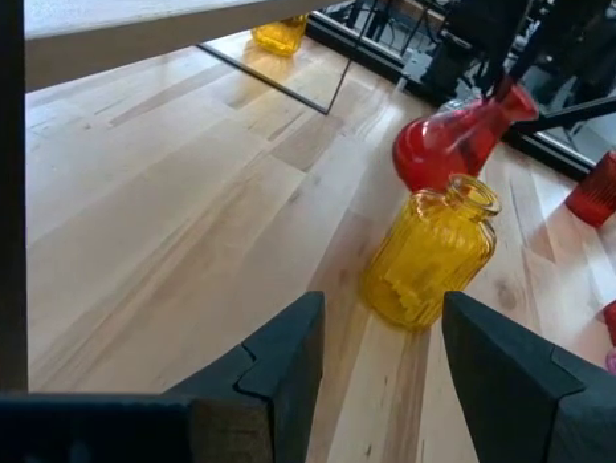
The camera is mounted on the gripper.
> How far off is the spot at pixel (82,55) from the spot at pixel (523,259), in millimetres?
406 millimetres.
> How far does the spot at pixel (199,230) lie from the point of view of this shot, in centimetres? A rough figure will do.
28 centimetres.
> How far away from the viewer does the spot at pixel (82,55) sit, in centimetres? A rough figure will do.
10 centimetres.
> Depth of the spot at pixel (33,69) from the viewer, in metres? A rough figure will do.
0.09 metres.
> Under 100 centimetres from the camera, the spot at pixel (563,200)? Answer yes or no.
Yes.
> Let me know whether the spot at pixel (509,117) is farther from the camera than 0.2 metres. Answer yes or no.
Yes.
